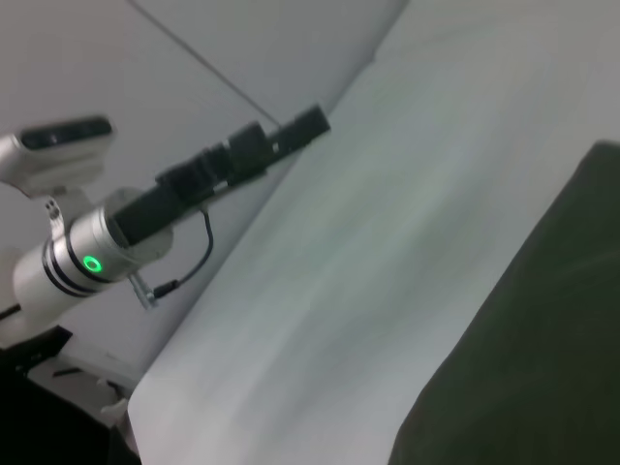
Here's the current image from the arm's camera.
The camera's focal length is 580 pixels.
> I'm checking: the point at (348,148) further than 140 centimeters from the camera?
A. Yes B. No
B.
> Need depth of the point at (143,37) from the camera.
A. 26.1 centimeters B. 80.3 centimeters C. 45.8 centimeters
B.
> Would the point at (560,147) be farther from the viewpoint than the point at (194,43)?
A. No B. Yes
A.
> Find the depth of the point at (254,244).
A. 80.9 centimeters B. 37.5 centimeters
A.
> How much distance lies between the point at (260,50) and the point at (194,43), point to point?
A. 6.2 centimeters B. 9.6 centimeters
B.
> Has the point at (260,50) got more than 42 centimeters of space between it and the camera?
A. Yes B. No
A.
